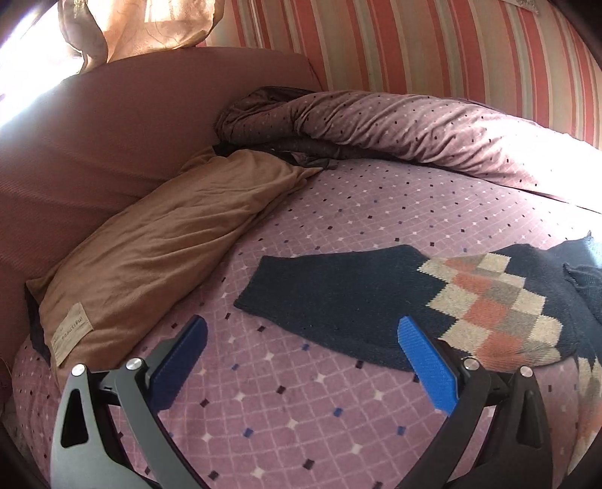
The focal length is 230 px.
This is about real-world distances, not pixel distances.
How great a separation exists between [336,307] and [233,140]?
67.8cm

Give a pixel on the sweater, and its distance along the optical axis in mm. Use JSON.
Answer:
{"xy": [338, 301], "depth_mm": 237}

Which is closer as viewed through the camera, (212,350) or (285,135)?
(212,350)

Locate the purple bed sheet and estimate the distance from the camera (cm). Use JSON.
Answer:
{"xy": [301, 413], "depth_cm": 14.7}

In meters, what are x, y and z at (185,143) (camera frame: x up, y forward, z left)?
(0.317, 0.593, 0.354)

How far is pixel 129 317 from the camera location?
20.7cm

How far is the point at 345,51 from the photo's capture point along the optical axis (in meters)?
1.072

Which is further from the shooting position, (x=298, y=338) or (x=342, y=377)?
(x=298, y=338)

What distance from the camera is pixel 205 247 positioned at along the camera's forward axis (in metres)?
0.318

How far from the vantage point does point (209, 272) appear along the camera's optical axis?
315 millimetres

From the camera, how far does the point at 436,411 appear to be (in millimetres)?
123

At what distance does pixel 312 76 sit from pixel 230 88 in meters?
0.817

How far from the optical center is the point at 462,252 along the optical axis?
0.263 metres

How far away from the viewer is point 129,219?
0.357 meters

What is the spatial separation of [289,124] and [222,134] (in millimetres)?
250

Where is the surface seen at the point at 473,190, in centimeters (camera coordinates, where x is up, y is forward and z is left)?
(12.3, 39.1, -37.4)

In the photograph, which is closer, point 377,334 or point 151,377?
point 151,377

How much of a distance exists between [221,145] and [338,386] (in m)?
0.765

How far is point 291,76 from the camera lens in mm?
1026
